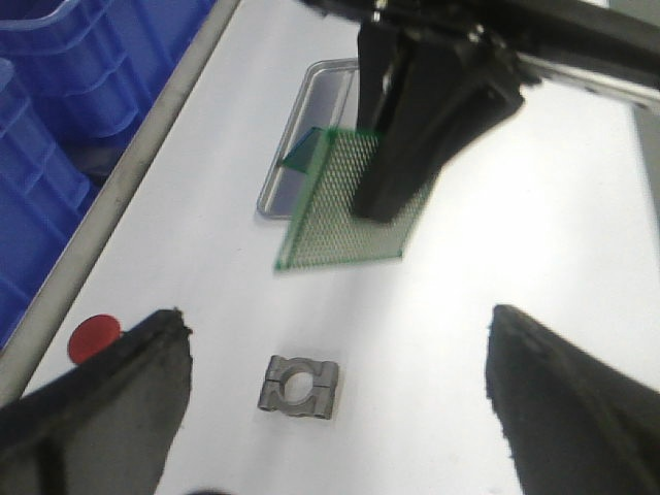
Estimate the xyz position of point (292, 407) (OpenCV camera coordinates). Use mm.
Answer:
(-26, 125, 346)

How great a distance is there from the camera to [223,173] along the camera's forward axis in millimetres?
532

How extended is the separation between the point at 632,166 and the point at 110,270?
46.5 cm

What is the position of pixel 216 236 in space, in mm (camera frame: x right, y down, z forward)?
(-109, 11, 479)

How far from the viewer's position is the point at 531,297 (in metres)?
0.36

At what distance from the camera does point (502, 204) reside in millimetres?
416

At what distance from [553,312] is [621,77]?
0.753 ft

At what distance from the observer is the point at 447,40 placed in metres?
0.16

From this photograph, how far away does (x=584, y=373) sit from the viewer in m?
0.08

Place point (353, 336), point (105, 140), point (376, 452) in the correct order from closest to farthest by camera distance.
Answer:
point (376, 452) → point (353, 336) → point (105, 140)

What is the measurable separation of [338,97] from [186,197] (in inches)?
7.77

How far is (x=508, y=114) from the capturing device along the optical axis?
188mm

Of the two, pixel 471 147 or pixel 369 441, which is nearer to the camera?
pixel 369 441

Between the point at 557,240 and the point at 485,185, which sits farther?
the point at 485,185

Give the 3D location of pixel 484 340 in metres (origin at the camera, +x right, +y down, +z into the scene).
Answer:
(0.106, 0.080, 0.350)

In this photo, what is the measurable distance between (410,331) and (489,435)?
0.09m

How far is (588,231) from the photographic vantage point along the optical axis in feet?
1.25

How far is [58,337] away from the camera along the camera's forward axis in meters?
0.45

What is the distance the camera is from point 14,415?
69 millimetres

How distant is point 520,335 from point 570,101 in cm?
43.5

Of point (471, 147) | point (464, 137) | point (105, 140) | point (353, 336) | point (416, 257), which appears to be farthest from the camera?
point (105, 140)

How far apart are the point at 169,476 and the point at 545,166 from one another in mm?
374

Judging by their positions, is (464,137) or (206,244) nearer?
(464,137)
